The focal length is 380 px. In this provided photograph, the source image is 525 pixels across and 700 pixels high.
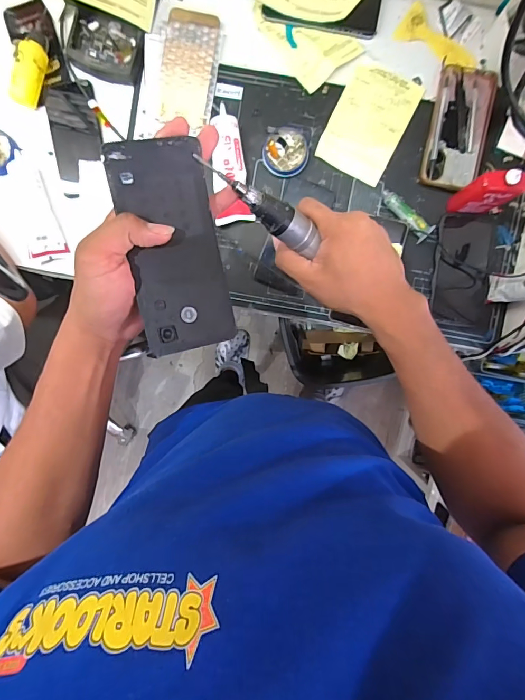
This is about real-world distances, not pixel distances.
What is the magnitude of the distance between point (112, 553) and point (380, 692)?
0.408 ft

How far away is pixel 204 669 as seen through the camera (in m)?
0.136

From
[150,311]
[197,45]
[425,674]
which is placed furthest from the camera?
[197,45]

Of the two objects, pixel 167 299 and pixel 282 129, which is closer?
pixel 167 299

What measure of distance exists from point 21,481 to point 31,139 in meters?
0.500

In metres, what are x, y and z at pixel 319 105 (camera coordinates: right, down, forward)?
(0.082, -0.349, 0.544)

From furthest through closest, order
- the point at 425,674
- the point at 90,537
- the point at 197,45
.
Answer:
the point at 197,45 → the point at 90,537 → the point at 425,674

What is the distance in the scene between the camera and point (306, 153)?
54.2 cm

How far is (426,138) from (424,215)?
0.103 metres

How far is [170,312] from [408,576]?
9.43 inches

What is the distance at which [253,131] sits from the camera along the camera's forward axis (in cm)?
55.1

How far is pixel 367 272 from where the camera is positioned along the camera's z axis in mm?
337

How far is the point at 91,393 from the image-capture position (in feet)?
1.064

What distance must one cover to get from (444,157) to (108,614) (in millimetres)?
623

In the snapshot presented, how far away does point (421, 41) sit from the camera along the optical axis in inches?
20.64

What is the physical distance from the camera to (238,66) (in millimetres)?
537

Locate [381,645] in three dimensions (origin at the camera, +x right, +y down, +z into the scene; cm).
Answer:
(4.6, 11.4, 14.7)

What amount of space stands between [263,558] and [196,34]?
641mm

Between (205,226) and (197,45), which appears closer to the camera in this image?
(205,226)

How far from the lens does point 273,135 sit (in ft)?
1.763

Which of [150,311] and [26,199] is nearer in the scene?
[150,311]

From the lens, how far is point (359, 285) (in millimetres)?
342

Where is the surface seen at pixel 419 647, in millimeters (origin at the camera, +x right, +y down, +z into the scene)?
(60, 115, 147)
